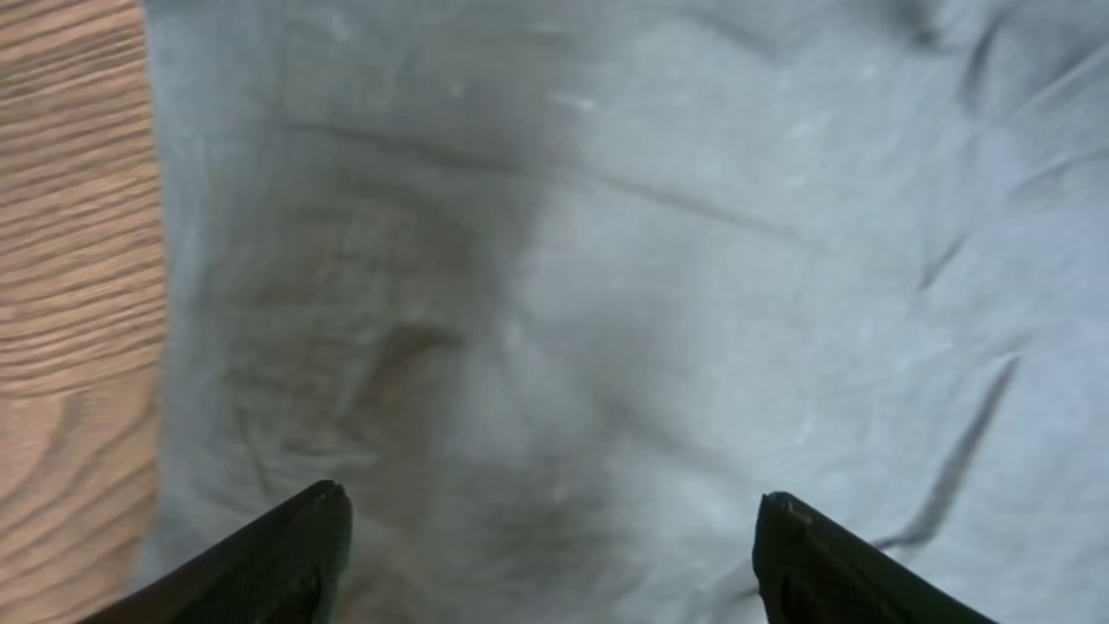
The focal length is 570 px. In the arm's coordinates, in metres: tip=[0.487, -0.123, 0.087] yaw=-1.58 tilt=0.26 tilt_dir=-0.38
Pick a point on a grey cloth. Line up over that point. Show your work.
Grey cloth: pixel (629, 260)
Spot straight below the gripper: (527, 358)
Error right in the picture ≈ 0.033 m
Error up in the picture ≈ 0.031 m
Picture right, in the arm's axes = (cos(yaw), sin(yaw)) = (cos(-1.58), sin(-1.58)) = (-0.009, -1.000)
Picture up, in the arm's axes = (-sin(yaw), cos(yaw)) = (1.000, -0.009)
Move = error right * picture right + error up * picture up = 0.033 * (-0.009, -1.000) + 0.031 * (1.000, -0.009) = (0.031, -0.033) m
Goal = tip + move = (0.487, -0.123) + (0.031, -0.033) = (0.518, -0.156) m
Distance to move = sqrt(0.031^2 + (-0.033)^2) = 0.045 m
Lined up before moving (within 0.02 m)? 0.045 >= 0.02, so no
